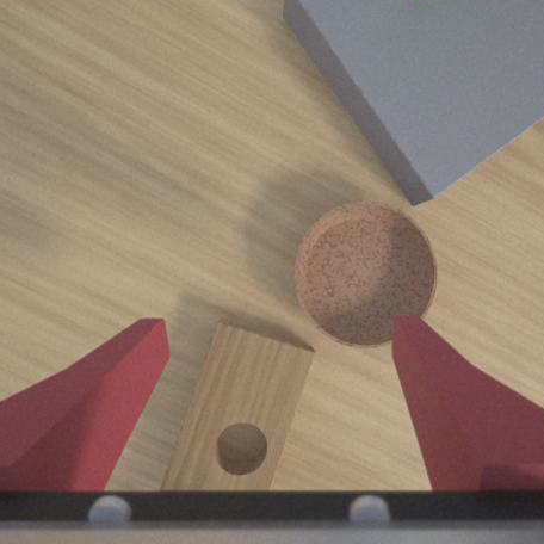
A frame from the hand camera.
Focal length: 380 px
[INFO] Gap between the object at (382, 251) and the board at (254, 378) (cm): 0.8
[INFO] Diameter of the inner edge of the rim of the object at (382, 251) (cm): 5.2
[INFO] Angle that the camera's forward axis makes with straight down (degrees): 3
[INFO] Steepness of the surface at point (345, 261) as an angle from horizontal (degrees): 0
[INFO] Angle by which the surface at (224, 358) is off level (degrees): 0
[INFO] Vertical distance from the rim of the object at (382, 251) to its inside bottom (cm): 1.0
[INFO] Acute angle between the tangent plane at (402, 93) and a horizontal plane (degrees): 0
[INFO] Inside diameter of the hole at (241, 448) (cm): 1.9
